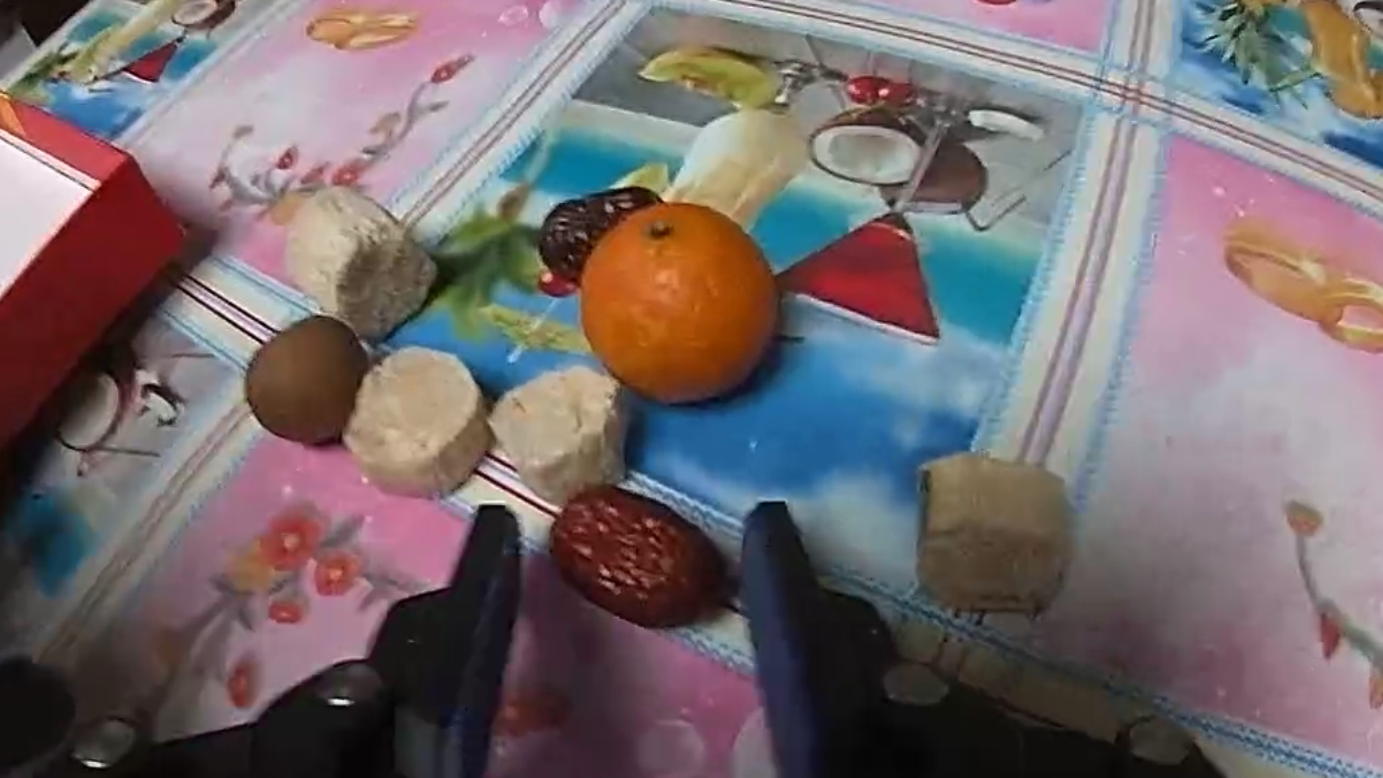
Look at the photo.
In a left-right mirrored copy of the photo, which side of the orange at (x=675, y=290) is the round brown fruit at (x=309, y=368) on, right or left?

Right.

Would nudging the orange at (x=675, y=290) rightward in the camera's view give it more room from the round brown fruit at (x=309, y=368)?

Yes.

